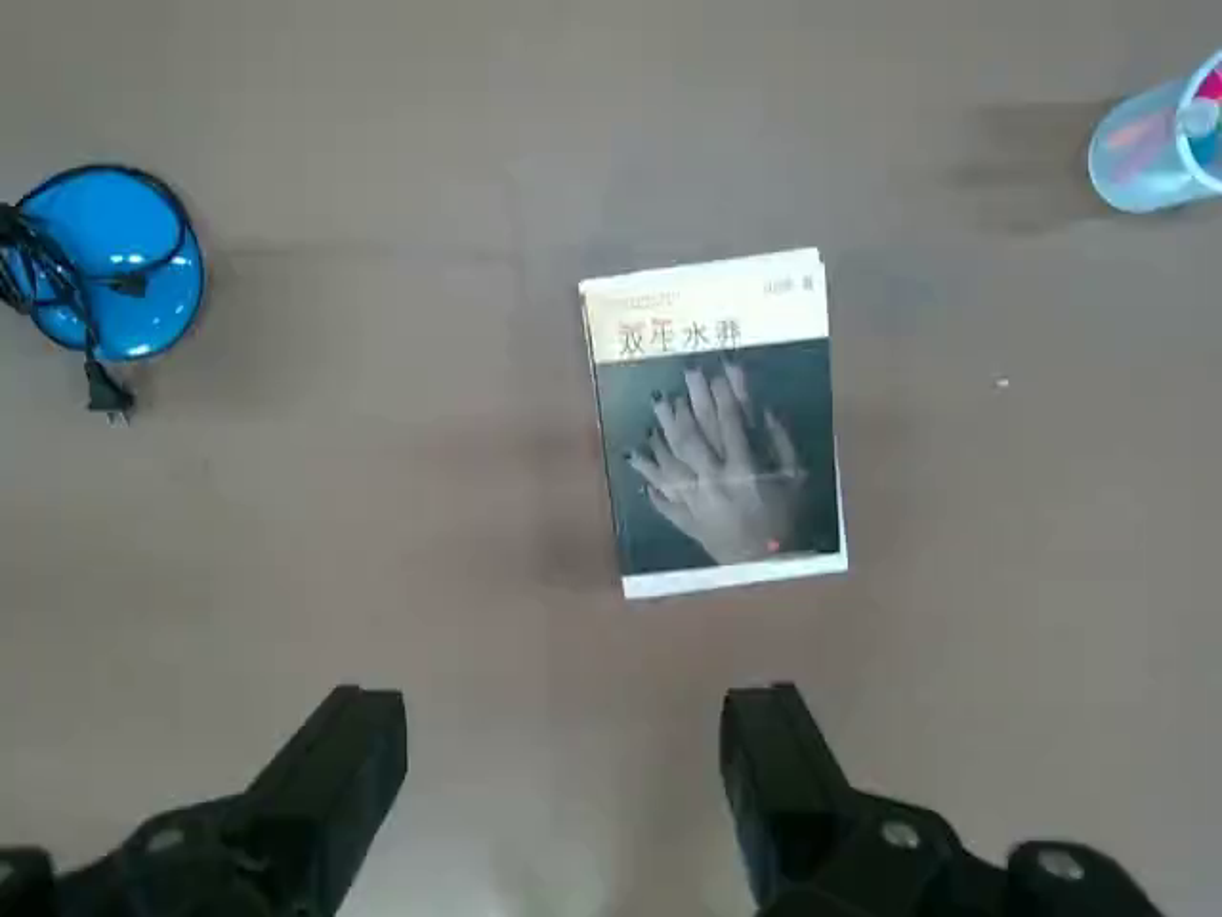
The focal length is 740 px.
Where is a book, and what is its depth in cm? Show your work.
Position in the image: (711, 354)
Opposite edges: (699, 265), (742, 583)
Size in the image = √((742 − 699)² + (583 − 265)²) = 321 px
Physical size ≈ 23.4 cm
Distance = focal length × physical size ÷ size in the image = 740 × 23.4 ÷ 321 = 53.9 cm
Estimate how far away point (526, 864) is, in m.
0.663
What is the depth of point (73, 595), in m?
0.611
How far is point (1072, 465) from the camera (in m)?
0.589
